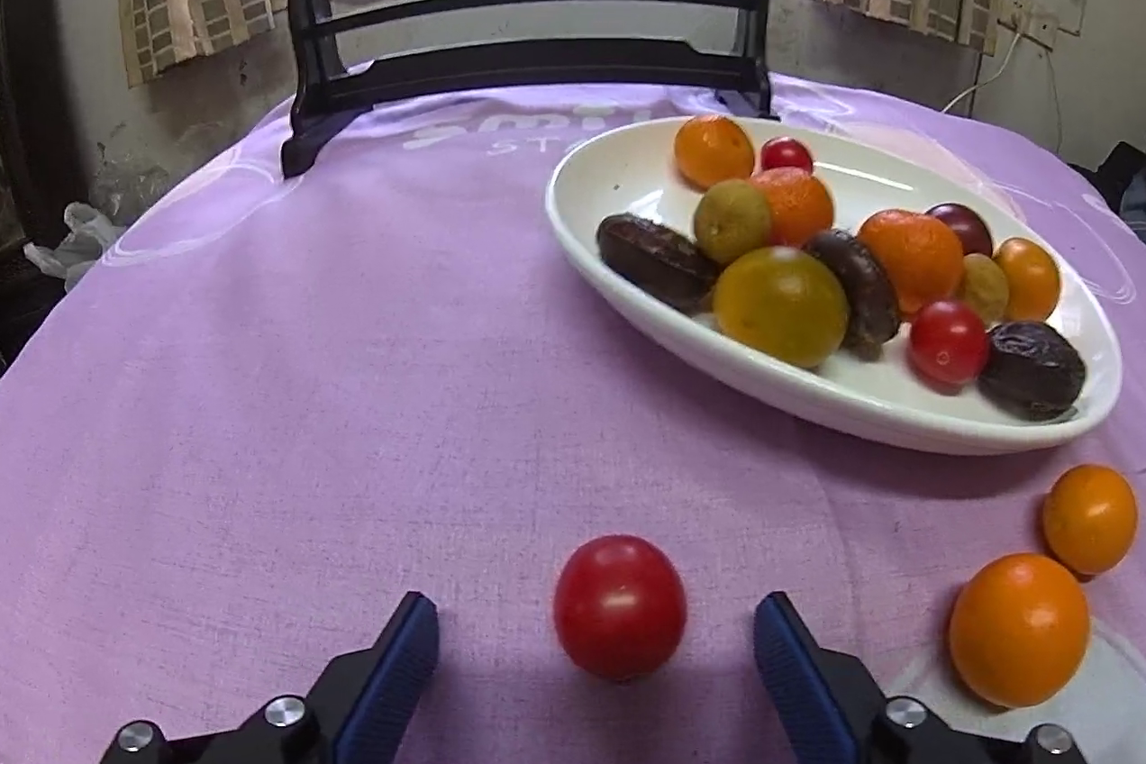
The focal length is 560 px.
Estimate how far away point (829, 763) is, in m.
0.071
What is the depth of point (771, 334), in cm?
14.8
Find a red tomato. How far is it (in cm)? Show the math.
Location: (619, 607)
Opposite edges: (620, 535), (620, 680)
Size in pixels = 680 - 535 = 145 px
Real size: about 3.0 cm
Distance from the camera = focal length * real size / size in pixels = 560 * 3.0 / 145 = 11.6 cm
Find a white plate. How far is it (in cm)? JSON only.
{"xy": [613, 172], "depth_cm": 24.0}
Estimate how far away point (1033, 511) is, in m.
0.141
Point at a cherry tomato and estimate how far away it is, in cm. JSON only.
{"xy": [950, 334], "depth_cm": 14.9}
